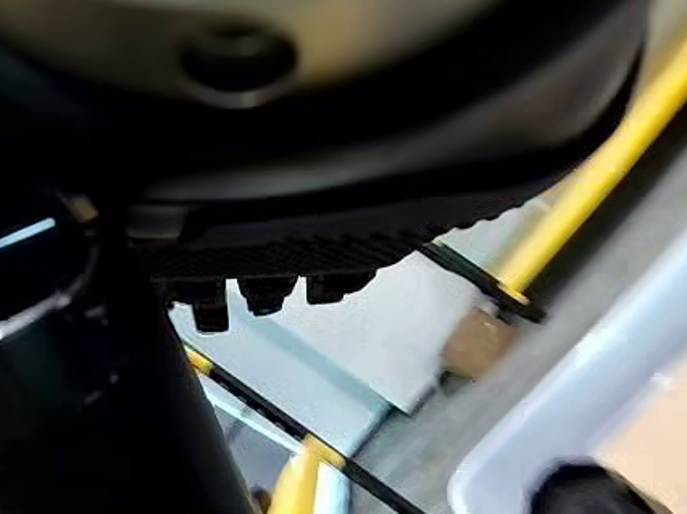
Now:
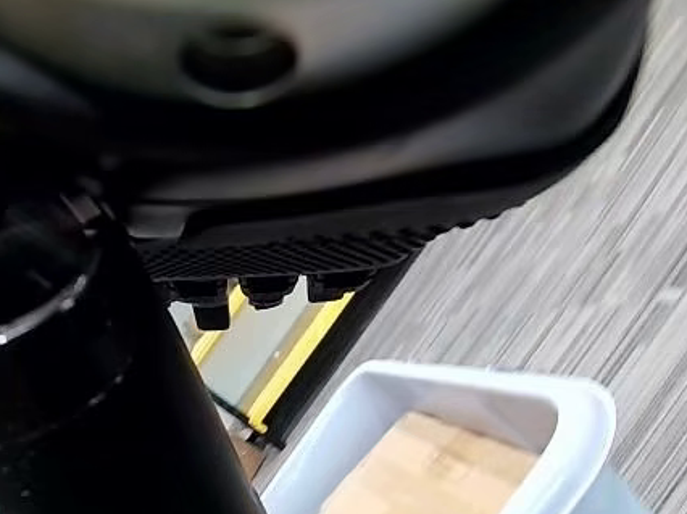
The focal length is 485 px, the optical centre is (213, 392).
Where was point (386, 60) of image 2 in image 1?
on the gripper
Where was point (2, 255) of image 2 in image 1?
on the gripper
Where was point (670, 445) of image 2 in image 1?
out of view
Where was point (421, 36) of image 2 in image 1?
on the gripper
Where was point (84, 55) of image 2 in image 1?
on the gripper
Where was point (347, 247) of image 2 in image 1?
on the gripper
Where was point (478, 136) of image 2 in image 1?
on the gripper
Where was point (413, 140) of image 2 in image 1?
on the gripper
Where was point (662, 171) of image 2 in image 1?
out of view
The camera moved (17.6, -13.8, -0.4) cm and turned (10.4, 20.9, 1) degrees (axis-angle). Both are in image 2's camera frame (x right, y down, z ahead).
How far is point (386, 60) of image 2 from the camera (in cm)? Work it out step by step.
Same point in image 1: it moves with the camera, so can't triangulate
Estimated depth ≈ 4.5 cm
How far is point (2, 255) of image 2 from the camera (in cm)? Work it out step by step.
Same point in image 1: it moves with the camera, so can't triangulate
Estimated depth ≈ 5.4 cm
